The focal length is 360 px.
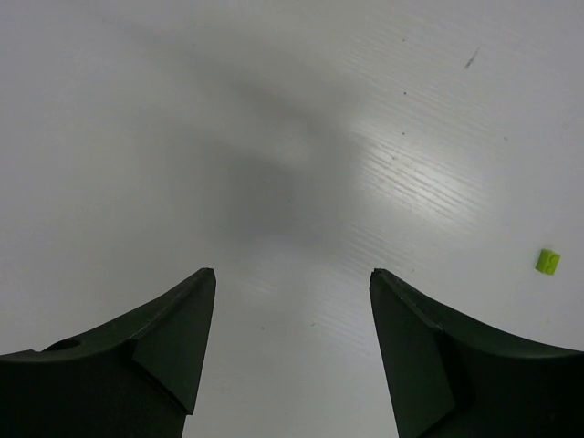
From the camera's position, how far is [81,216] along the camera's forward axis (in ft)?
0.919

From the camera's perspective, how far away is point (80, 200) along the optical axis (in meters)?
0.277

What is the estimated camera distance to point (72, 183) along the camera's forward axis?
27.4 centimetres

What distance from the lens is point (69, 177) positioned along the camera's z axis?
273mm

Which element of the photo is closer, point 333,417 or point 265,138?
point 265,138

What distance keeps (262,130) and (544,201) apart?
206 millimetres

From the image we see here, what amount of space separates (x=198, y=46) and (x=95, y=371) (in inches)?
9.30

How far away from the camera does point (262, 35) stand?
9.37 inches

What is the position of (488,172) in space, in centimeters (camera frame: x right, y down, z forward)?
(13.3, -3.5, 25.0)

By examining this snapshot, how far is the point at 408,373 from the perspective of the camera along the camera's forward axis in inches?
4.00

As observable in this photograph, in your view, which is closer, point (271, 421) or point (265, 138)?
point (265, 138)

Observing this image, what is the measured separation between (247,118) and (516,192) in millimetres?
197

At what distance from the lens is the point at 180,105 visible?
0.831ft

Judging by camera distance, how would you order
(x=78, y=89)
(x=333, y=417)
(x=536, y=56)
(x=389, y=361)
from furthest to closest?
1. (x=333, y=417)
2. (x=78, y=89)
3. (x=536, y=56)
4. (x=389, y=361)

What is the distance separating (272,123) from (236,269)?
114 millimetres

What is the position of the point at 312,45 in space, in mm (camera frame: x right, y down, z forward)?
(9, -119, 238)

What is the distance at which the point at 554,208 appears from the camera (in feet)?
0.828

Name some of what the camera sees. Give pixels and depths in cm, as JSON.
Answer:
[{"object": "tiny yellow-green lego", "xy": [547, 261], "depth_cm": 25.9}]
